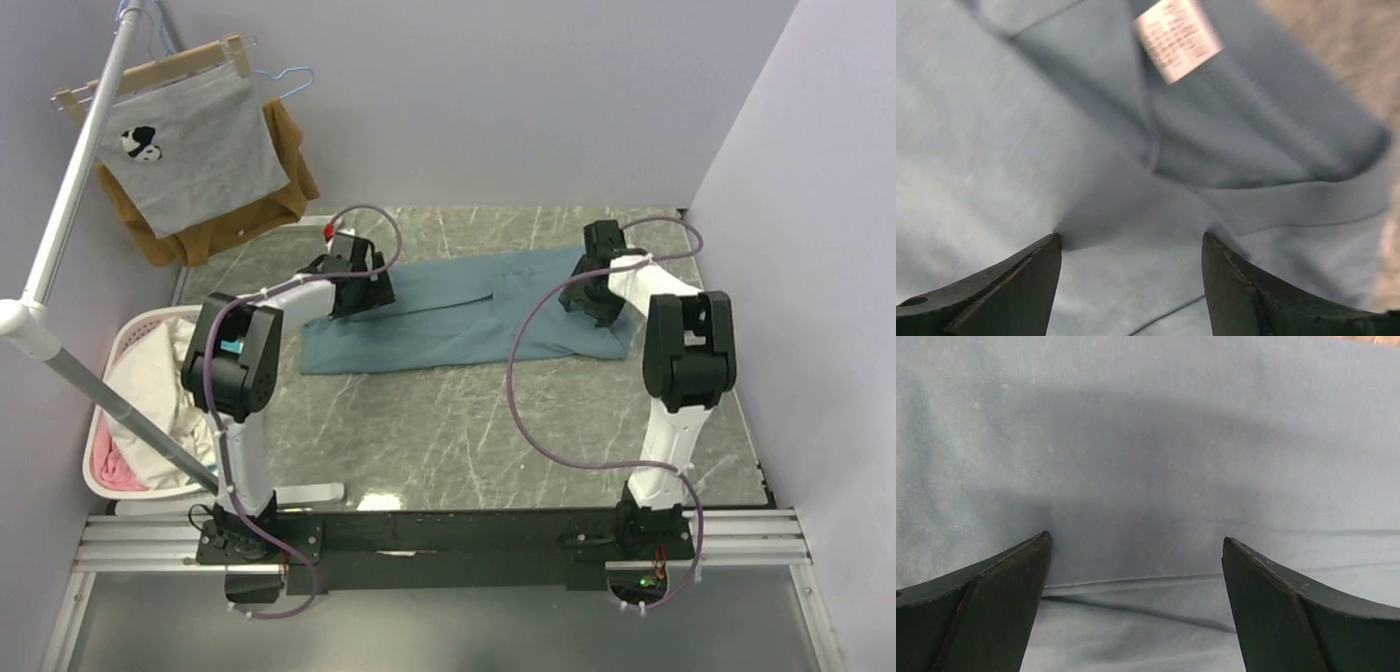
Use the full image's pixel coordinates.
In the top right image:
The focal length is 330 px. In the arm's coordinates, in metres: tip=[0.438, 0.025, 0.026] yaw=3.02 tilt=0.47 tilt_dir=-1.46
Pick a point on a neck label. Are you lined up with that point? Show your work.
Neck label: at (1179, 38)
Spot straight below the gripper: (1132, 235)
Error right in the picture ≈ 0.018 m
Error up in the picture ≈ 0.083 m
Picture right, in the arm's axes = (cos(yaw), sin(yaw)) = (cos(3.02), sin(3.02)) = (-0.993, 0.121)
Picture up, in the arm's axes = (-sin(yaw), cos(yaw)) = (-0.121, -0.993)
Move = error right × picture right + error up × picture up = 0.018 × (-0.993, 0.121) + 0.083 × (-0.121, -0.993) = (-0.028, -0.080) m
Goal = tip + move = (0.438, 0.025) + (-0.028, -0.080) = (0.410, -0.055) m
Distance to move = √((-0.028)² + (-0.080)²) = 0.085 m
Lined up (within 0.02 m)? 0.085 ≥ 0.02, so no
